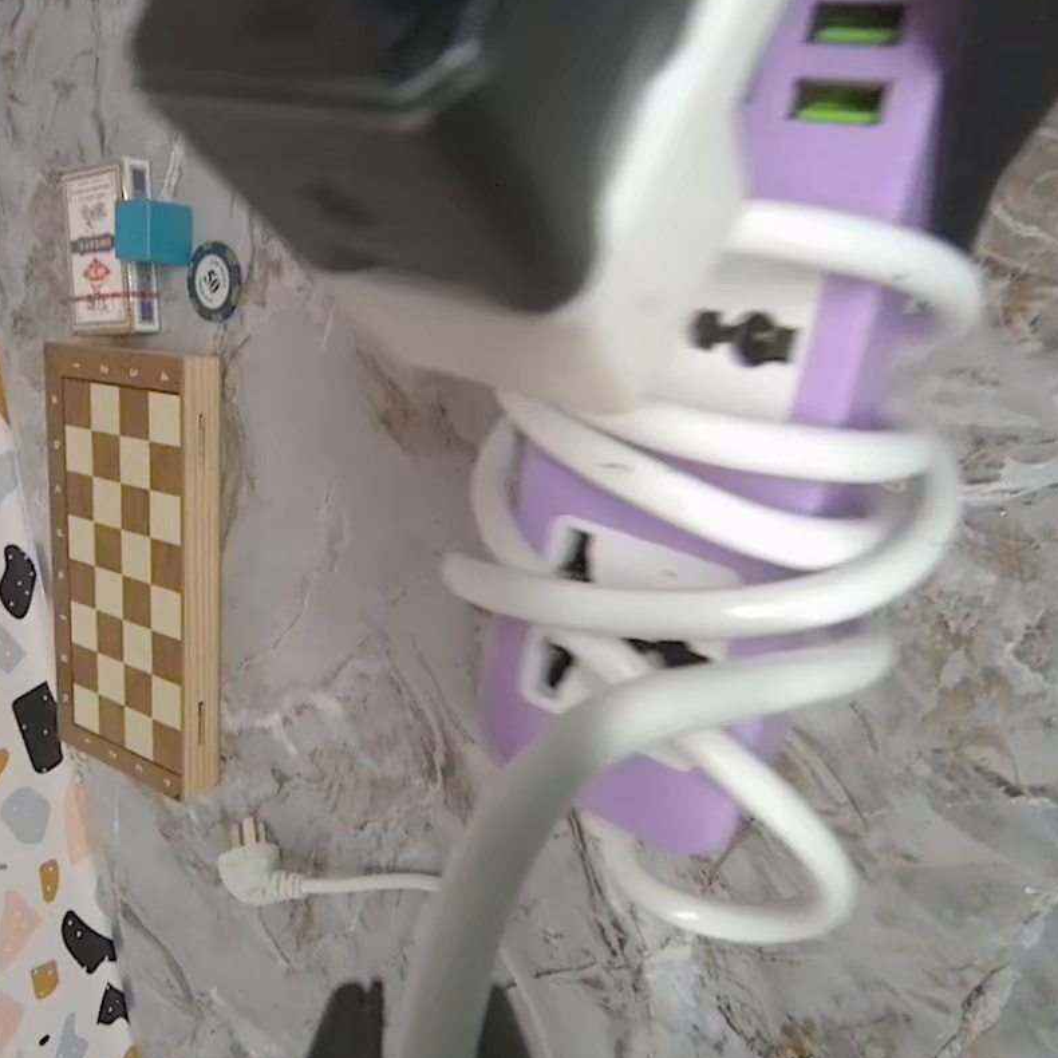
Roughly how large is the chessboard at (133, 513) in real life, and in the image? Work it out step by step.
Actual size ≈ 23.5 cm
Opposite edges: (132, 352), (136, 779)
Size in the image = √((136 - 132)² + (779 - 352)²) = 427 px
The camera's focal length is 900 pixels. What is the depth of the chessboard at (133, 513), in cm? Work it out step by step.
Depth = focal length × actual size / size in the image = 900 × 23.5 / 427 = 49.5 cm
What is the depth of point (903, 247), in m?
0.123
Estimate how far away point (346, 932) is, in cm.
50.0
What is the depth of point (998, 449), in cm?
29.9
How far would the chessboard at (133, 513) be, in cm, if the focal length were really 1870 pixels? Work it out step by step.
Depth = focal length × actual size / size in the image = 1870 × 23.5 / 427 = 102.9 cm
